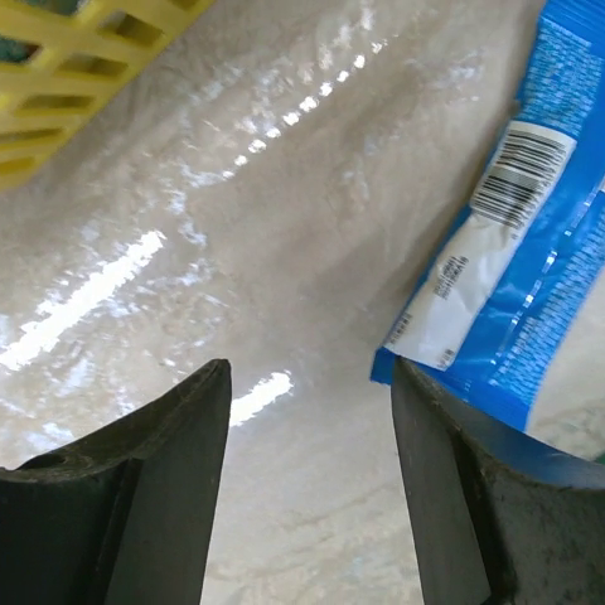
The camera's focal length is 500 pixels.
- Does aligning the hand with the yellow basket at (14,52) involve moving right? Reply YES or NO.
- NO
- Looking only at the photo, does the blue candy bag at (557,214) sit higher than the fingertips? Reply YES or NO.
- YES.
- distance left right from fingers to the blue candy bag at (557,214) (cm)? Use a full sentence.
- The left/right gap between the gripper fingers and the blue candy bag at (557,214) measures 7.7 cm to the right.
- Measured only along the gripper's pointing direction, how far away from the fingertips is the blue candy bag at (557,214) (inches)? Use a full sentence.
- Moving straight along its axis, the tool tip reaches the level of the blue candy bag at (557,214) after 1.5 in.
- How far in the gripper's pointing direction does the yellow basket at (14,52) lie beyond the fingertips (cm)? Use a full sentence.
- Only counting the approach direction, the yellow basket at (14,52) is forward of the fingertip plane by 2.4 cm.
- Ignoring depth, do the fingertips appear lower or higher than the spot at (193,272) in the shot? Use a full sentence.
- In the shot, the fingertips appear lower than the spot at (193,272).
